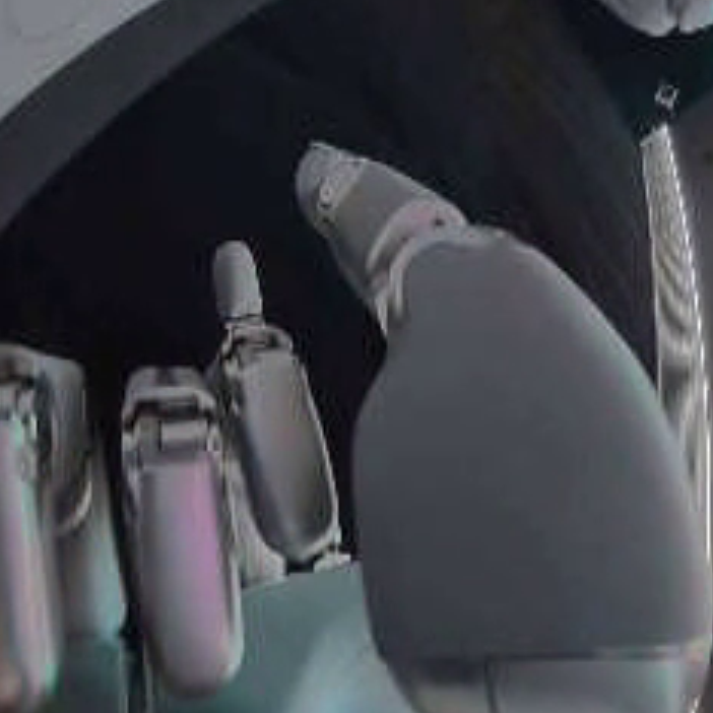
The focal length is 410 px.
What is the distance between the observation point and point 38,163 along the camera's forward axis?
204 mm

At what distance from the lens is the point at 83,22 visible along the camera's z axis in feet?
0.512

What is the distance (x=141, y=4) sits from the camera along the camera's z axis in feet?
0.620

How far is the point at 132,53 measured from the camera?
22.9 cm

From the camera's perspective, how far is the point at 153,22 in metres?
0.226
